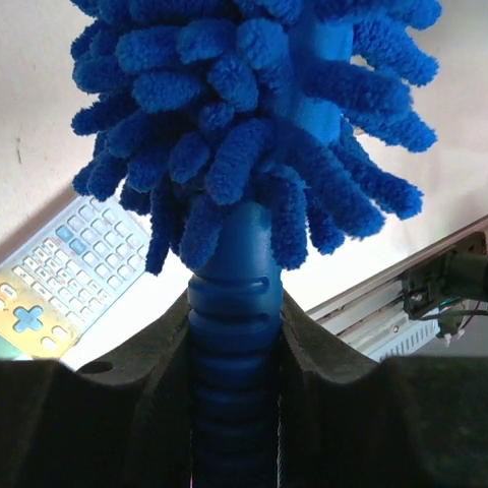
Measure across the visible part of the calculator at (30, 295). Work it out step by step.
True size: about 7.6 cm
Opposite edges: (3, 263), (73, 345)
Apparent size = sqrt((73 - 3)^2 + (345 - 263)^2) = 108 px
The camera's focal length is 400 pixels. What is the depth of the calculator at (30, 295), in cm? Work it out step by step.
Distance from the camera = focal length * true size / apparent size = 400 * 7.6 / 108 = 28.1 cm
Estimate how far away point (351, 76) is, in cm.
7.8
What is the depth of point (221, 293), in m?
0.100
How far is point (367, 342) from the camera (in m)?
0.495
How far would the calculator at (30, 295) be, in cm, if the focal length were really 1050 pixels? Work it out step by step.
Distance from the camera = focal length * true size / apparent size = 1050 * 7.6 / 108 = 73.9 cm
